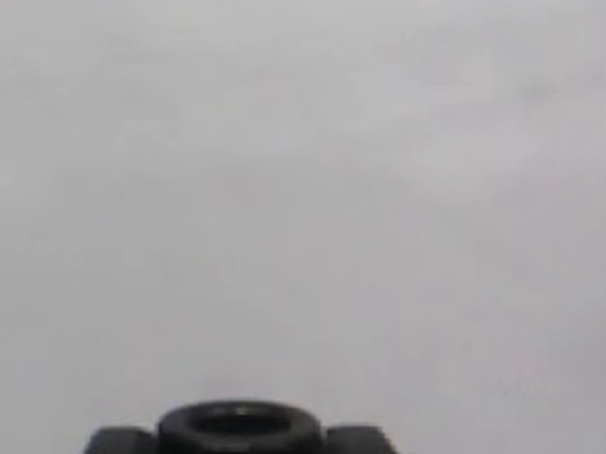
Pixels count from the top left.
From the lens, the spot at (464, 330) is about 10.4 inches away.
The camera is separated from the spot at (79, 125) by 11.1 inches.
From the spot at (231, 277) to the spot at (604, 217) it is 3.7 inches.
